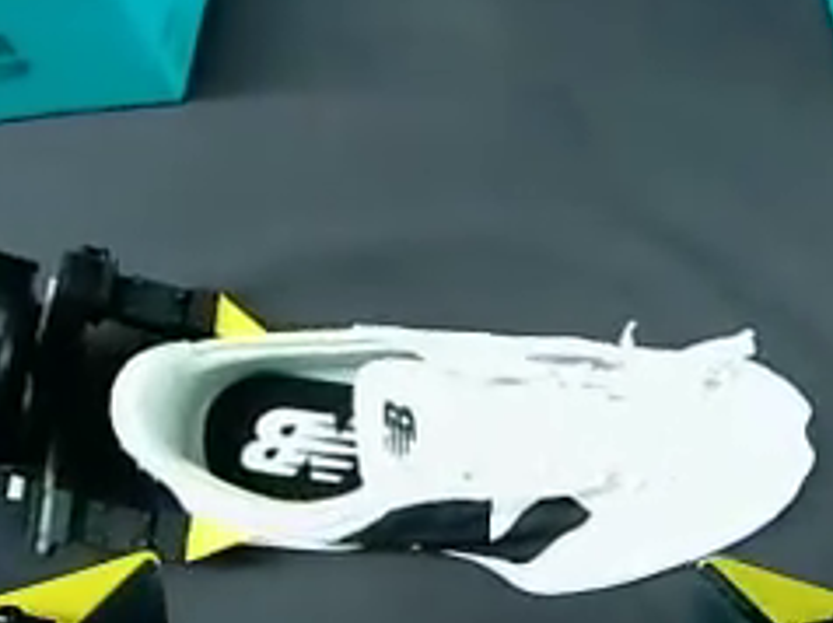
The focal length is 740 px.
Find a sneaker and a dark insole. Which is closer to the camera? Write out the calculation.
Sneaker: pixel (561, 463), depth ~ 26.1 cm
Dark insole: pixel (281, 435), depth ~ 31.1 cm
Depths: 26.1 < 31.1
Closer: sneaker
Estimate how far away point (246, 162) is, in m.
0.397
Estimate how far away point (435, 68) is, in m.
0.408
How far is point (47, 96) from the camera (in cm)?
39.5
